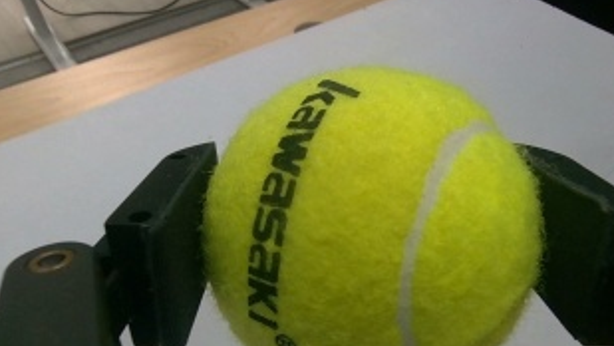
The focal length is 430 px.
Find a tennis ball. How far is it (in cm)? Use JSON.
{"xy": [372, 215], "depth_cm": 6.8}
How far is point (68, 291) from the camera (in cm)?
6.5
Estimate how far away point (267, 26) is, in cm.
47.4
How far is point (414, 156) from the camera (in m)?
0.07
